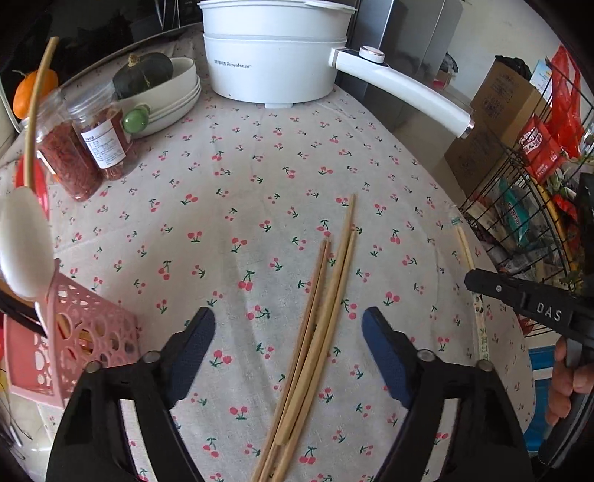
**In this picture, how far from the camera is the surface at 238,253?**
19.5cm.

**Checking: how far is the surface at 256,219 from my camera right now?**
21.1cm.

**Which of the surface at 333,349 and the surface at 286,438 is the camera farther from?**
The surface at 333,349.

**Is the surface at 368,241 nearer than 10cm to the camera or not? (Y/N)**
N.

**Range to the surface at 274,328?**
16.9cm.

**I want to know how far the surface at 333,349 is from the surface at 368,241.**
10.7cm.

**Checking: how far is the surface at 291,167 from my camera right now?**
24.6cm.

